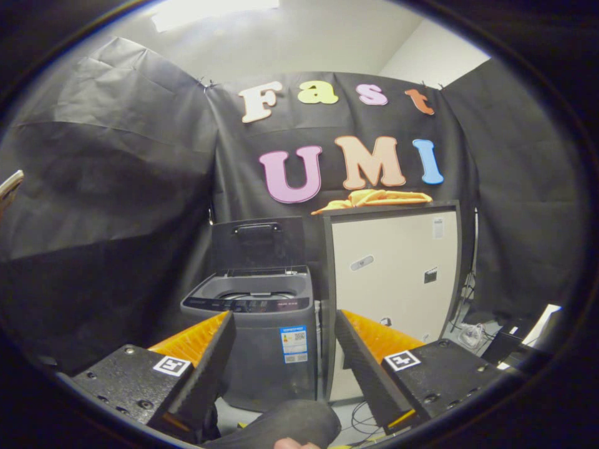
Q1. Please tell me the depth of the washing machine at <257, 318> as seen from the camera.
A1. 42.3 cm

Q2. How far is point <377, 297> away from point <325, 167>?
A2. 71.2 cm

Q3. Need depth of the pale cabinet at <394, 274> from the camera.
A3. 40.3 cm

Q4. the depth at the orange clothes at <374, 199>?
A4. 43.6 cm

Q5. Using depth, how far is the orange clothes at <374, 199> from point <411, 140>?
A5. 78.9 cm

